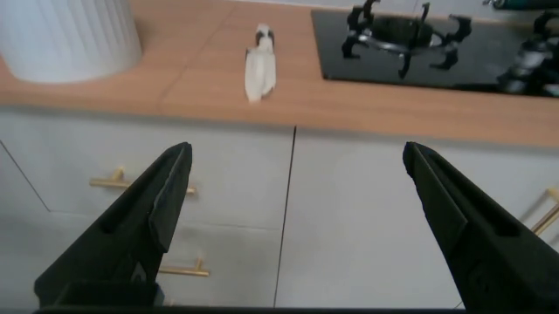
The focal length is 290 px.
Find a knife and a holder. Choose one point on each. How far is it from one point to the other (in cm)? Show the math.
Knife: pixel (259, 70), depth ≈ 36.5 cm
Holder: pixel (70, 39), depth ≈ 32.0 cm
Offset in the image plane ≈ 21.4 cm
Depth offset = 36.5 − 32.0 = 4.5 cm
Total distance = √(offset in the image plane² + depth offset²) = √(21.4² + 4.5²) = 21.9 cm
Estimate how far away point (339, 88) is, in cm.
37.6
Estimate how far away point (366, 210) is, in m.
0.497
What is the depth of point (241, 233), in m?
0.547
